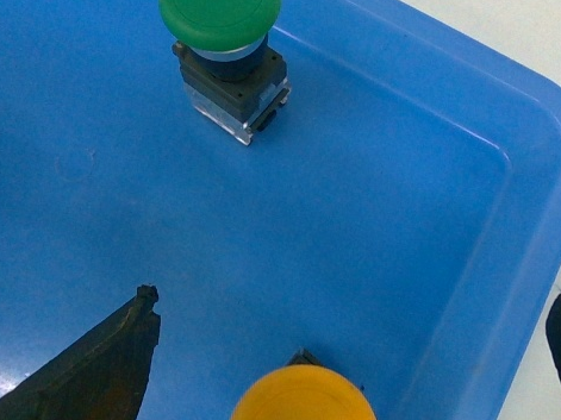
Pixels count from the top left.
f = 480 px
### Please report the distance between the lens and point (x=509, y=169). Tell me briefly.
I'd say 22.2 centimeters.

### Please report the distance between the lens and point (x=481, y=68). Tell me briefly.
I'd say 20.9 centimeters.

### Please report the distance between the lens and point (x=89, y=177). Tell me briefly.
I'd say 22.3 centimeters.

